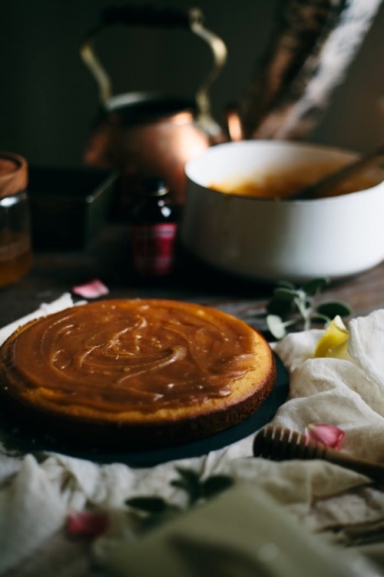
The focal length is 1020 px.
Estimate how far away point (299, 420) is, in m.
0.873
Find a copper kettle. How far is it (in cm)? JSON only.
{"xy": [150, 114], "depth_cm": 127.3}
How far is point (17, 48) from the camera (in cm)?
165.7
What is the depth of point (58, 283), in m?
1.121
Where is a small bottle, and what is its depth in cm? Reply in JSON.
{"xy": [153, 231], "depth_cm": 109.7}
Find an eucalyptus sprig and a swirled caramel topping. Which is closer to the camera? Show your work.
Eucalyptus sprig: at (186, 485), depth ≈ 79.0 cm
Swirled caramel topping: at (133, 355), depth ≈ 90.0 cm
Comparison: 79.0 < 90.0
Answer: eucalyptus sprig
